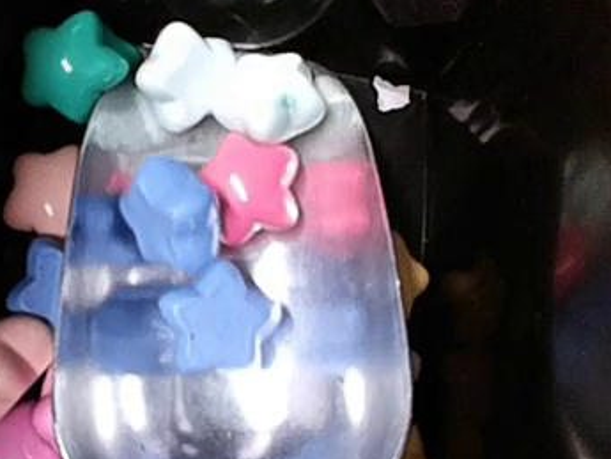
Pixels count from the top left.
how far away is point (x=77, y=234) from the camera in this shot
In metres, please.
0.100 metres
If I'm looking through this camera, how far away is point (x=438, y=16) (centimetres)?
10.8 centimetres
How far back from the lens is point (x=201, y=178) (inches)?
4.3 inches
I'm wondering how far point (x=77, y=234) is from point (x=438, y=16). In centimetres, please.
7.8 centimetres
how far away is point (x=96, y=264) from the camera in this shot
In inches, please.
3.9 inches
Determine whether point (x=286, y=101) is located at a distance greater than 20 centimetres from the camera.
no
